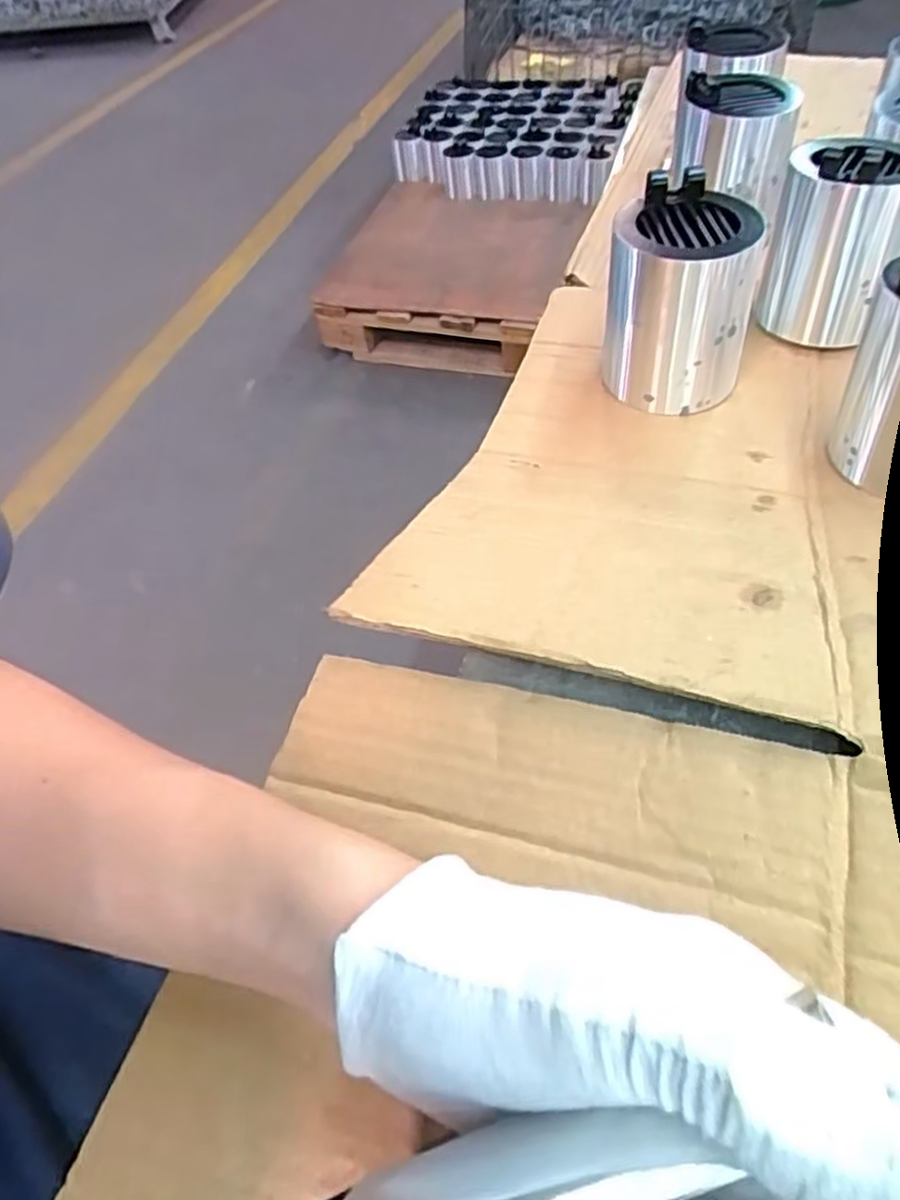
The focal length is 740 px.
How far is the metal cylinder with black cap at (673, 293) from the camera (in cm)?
47.1
